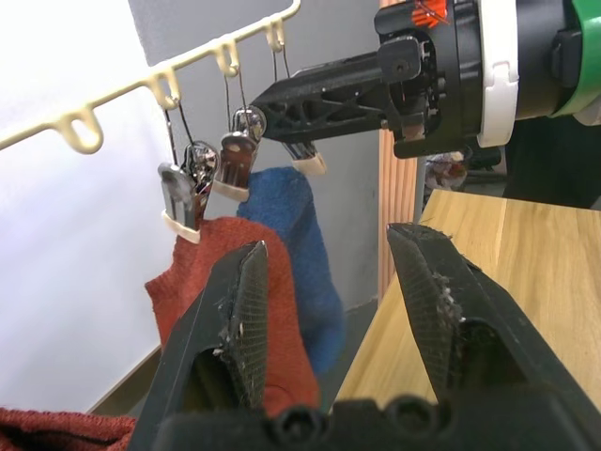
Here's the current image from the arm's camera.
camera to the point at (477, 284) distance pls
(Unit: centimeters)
Looks like 7.2 centimeters.
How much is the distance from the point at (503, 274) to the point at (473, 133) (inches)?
Around 10.5 inches, point to point.
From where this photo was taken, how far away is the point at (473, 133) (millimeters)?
The camera is 149 millimeters from the point at (473, 133).
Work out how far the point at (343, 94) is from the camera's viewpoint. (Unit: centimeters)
I'd say 14.8 centimeters.
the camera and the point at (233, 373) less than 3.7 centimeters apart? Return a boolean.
false
